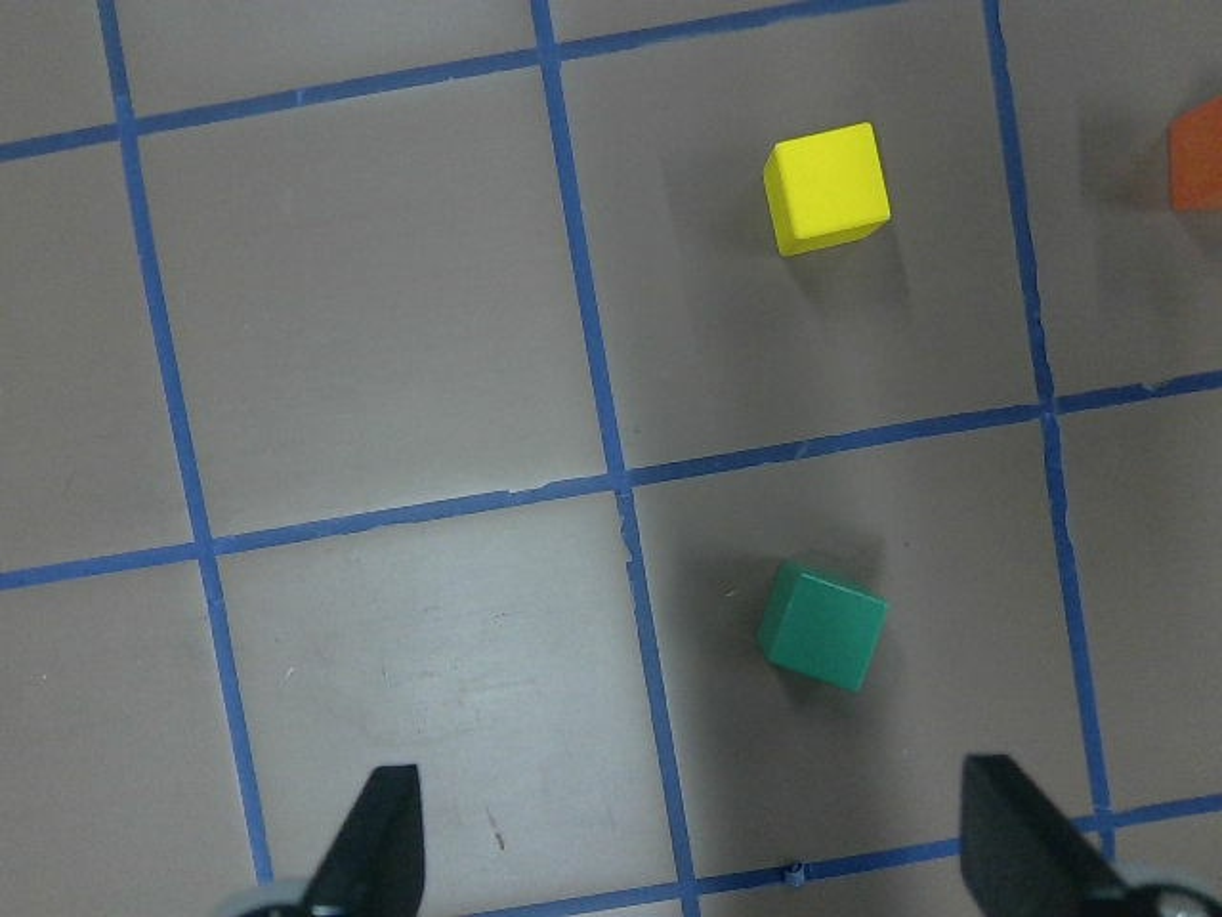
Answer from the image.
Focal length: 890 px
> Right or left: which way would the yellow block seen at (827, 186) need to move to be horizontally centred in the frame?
Left.
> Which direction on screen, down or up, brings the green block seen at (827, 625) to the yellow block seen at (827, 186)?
Up.
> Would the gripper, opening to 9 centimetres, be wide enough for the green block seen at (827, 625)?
Yes.
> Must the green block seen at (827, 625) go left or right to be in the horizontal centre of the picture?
Left.
